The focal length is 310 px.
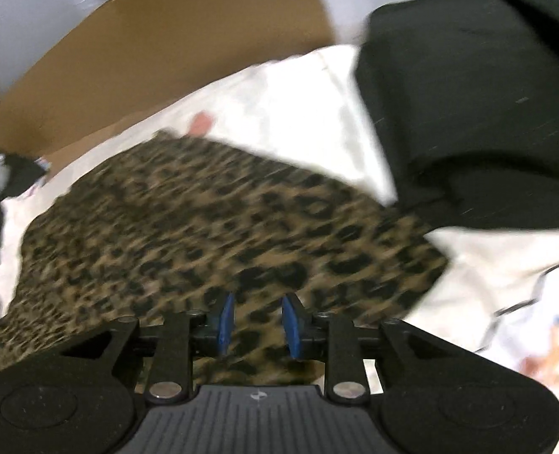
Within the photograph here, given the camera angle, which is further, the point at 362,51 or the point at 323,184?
the point at 362,51

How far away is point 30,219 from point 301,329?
2.209ft

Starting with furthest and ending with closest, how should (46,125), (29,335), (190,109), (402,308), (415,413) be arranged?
(46,125) > (190,109) > (29,335) > (402,308) > (415,413)

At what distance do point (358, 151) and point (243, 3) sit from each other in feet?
0.792

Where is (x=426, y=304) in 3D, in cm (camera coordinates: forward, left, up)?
(21.7, -11.2, -5.7)

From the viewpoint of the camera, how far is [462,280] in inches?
8.43

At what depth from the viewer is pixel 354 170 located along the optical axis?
28.3 centimetres

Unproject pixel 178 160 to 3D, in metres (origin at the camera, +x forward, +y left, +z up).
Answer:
(0.341, 0.113, 0.076)

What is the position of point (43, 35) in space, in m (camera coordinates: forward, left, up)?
(0.398, 0.444, 0.376)

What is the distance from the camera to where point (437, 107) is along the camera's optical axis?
238mm

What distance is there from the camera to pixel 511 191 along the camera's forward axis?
0.651ft

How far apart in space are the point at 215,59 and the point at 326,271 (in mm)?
365

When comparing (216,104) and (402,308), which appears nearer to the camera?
(402,308)

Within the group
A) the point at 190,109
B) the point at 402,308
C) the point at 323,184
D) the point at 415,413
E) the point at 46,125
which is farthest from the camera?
the point at 46,125

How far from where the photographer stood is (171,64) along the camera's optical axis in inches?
16.93

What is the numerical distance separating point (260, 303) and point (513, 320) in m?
0.196

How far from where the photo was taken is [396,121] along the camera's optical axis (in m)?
0.272

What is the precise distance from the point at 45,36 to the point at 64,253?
17.27 inches

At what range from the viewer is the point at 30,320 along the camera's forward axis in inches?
13.35

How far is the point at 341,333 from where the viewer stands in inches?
3.42

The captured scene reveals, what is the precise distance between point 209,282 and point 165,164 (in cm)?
16.3

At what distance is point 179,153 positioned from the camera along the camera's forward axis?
1.146ft

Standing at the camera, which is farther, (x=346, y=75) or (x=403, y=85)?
(x=346, y=75)
